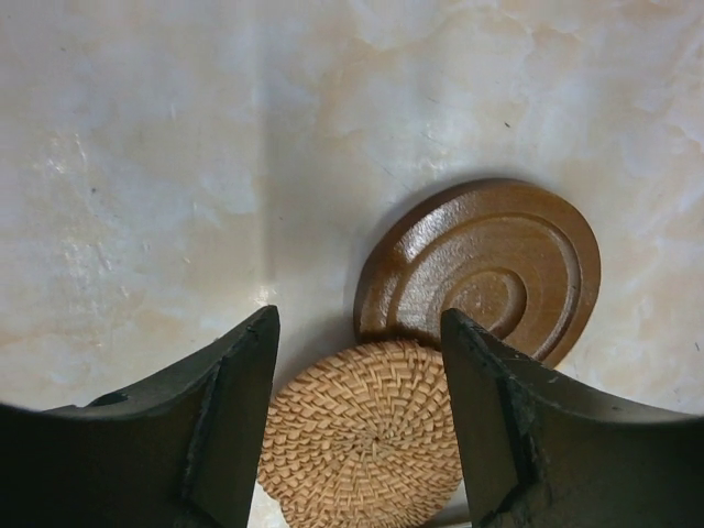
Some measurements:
Camera distance of the surface at (x=178, y=451)? Answer in inches. Roughly is fine. 3 inches.
Camera distance of the surface at (x=78, y=146)? Answer in inches. Roughly is fine. 5 inches.
Camera distance of the surface at (x=136, y=97)? Answer in inches. Roughly is fine. 5 inches.
